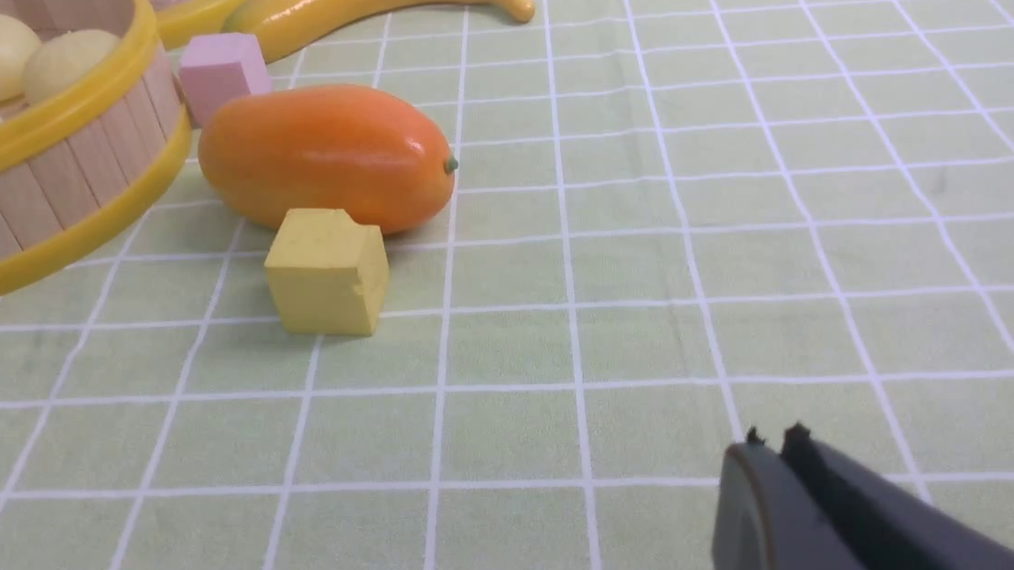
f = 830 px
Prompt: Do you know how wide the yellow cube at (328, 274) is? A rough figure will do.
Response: Approx. 5 cm.

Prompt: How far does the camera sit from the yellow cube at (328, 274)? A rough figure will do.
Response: Approx. 30 cm.

